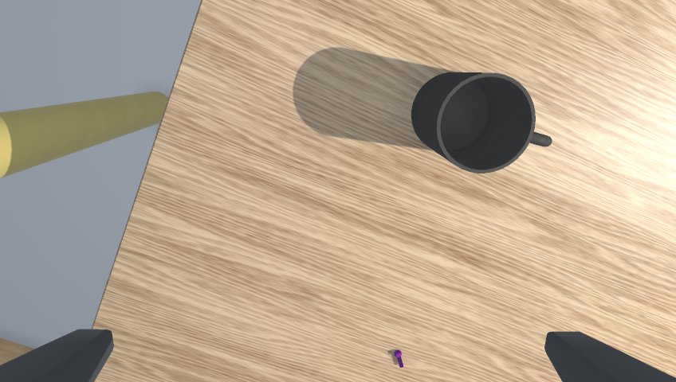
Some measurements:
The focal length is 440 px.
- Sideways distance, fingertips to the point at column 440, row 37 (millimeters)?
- That's 104 mm to the right.
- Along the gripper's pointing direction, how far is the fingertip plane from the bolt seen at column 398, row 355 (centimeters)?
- Approx. 33.8 cm.
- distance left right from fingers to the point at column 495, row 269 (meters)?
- My estimate is 0.183 m to the right.
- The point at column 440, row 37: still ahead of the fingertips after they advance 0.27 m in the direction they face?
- Yes.
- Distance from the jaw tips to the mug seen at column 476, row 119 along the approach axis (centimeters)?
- Around 35.5 cm forward.
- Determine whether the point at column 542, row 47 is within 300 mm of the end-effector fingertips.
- No.
